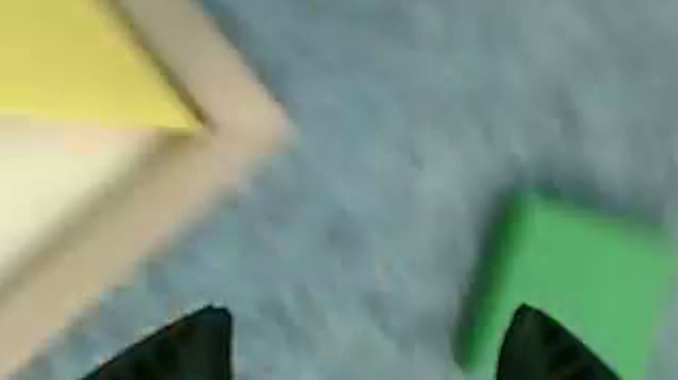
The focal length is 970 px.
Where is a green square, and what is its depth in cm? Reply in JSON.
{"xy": [597, 270], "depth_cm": 18.2}
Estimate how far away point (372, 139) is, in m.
0.177
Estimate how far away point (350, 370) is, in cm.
18.1
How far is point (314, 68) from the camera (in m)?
0.172
